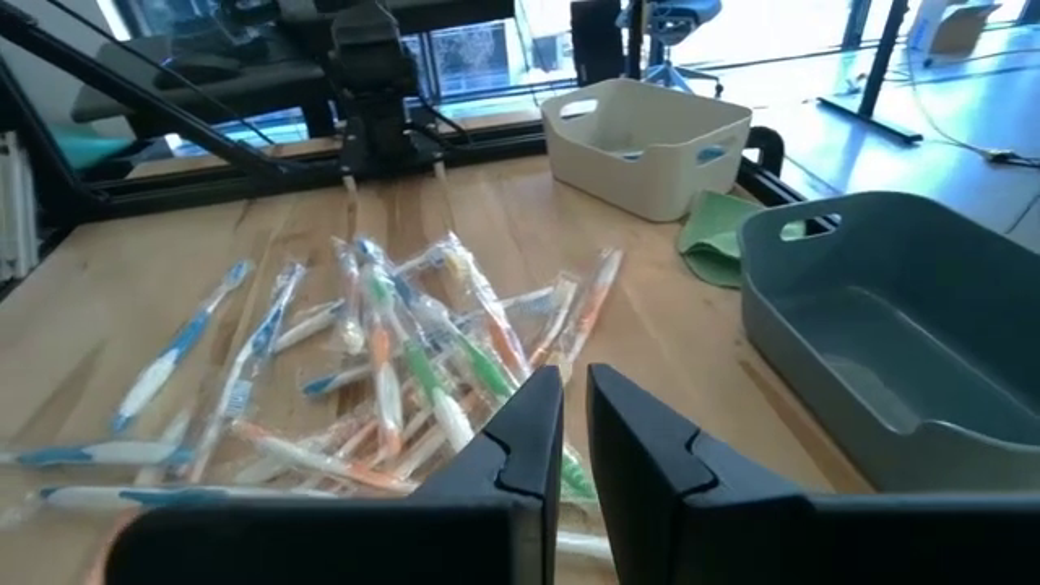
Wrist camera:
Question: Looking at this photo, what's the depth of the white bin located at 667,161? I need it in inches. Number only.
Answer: 18.3

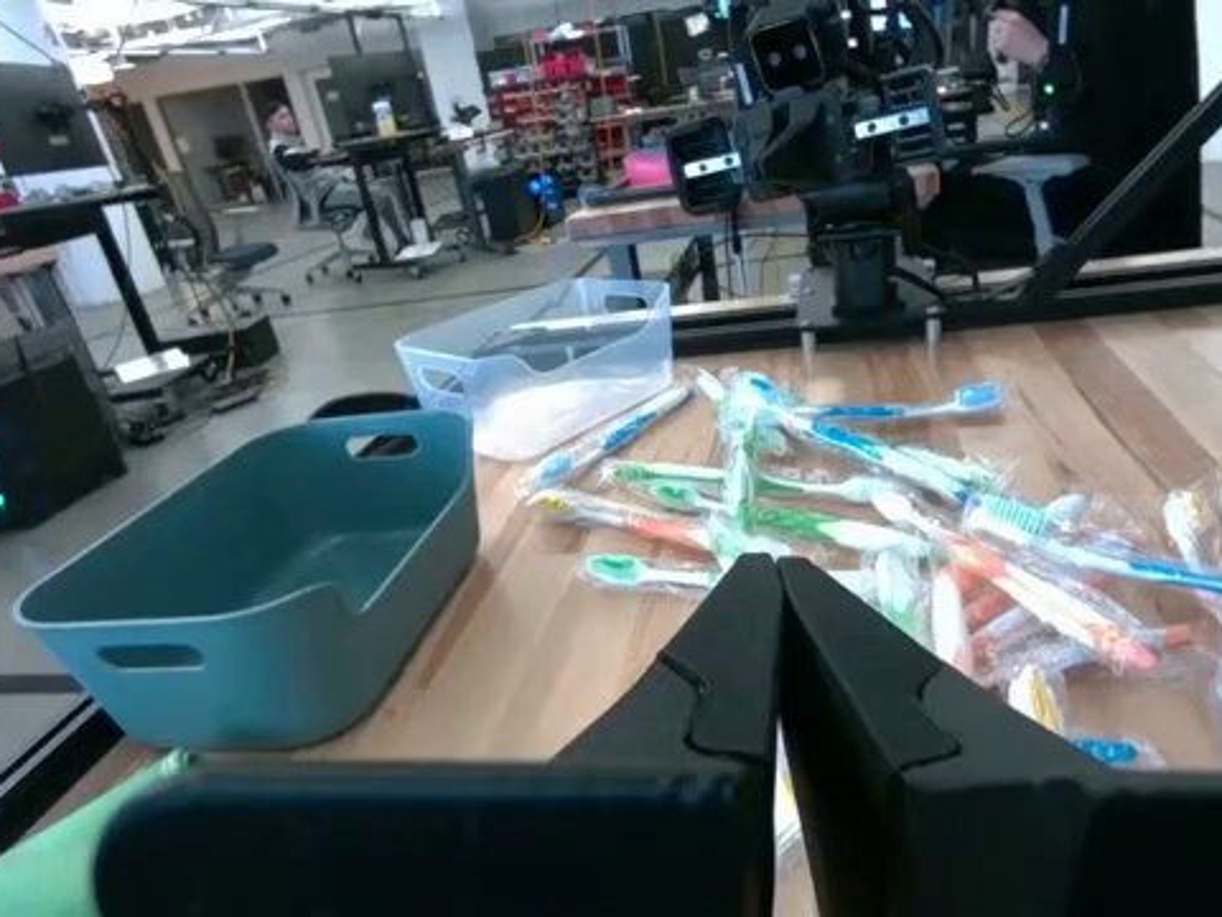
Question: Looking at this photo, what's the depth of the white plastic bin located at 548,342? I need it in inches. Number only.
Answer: 30.1

